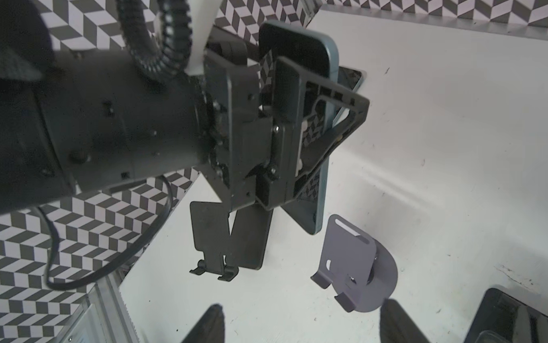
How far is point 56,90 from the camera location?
0.095m

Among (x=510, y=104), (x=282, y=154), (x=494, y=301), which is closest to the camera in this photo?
(x=282, y=154)

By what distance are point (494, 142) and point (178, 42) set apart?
38.4 cm

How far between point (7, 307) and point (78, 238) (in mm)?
146

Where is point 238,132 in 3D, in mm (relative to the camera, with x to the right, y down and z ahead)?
(-13, -14, 108)

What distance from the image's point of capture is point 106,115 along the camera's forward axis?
0.103 m

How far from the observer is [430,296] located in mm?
294

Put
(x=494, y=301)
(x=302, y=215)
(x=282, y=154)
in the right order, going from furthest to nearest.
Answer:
(x=494, y=301) > (x=302, y=215) > (x=282, y=154)

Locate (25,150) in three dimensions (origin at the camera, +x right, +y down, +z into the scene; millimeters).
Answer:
(-81, -7, 93)

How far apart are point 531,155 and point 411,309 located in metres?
0.220

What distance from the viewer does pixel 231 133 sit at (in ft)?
0.351

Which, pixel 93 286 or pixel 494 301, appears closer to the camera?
pixel 494 301

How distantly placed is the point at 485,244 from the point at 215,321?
1.069 ft

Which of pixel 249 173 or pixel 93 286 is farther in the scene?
pixel 93 286

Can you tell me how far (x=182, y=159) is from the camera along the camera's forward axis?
0.128 meters

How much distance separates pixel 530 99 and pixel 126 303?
0.712 m

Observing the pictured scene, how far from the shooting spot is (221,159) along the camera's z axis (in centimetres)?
12.4

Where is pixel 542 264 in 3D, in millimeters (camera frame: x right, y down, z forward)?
(273, 88, 256)

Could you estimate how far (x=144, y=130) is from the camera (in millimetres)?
111

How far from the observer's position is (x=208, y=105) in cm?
12.0

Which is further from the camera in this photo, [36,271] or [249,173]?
[36,271]

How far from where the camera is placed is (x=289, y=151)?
12.0 centimetres

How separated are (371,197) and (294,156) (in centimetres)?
28.3
